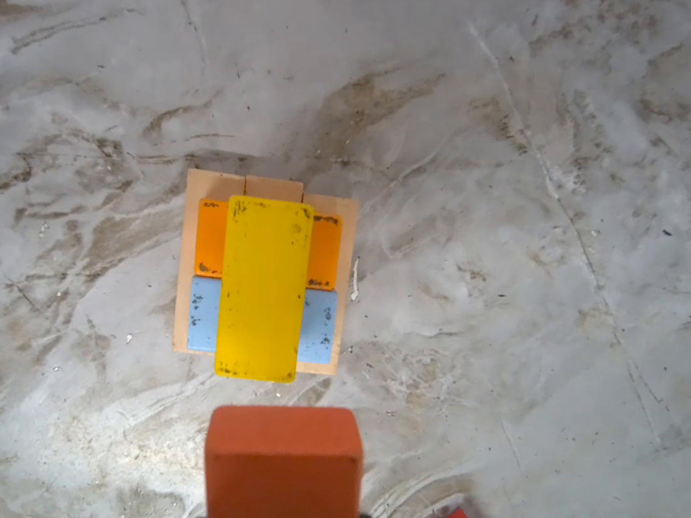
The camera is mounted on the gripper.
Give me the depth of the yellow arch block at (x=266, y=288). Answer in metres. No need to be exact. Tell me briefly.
Depth: 0.14 m.
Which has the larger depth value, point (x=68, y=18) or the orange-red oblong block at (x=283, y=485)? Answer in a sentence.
The more distant is point (x=68, y=18).
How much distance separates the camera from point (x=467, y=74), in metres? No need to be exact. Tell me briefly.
Depth: 0.21 m.
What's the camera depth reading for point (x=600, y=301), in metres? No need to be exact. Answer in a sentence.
Point (x=600, y=301) sits about 0.24 m away.
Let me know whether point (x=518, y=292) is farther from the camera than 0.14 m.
yes
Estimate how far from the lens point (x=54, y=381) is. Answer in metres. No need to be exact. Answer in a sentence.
It's 0.18 m away.
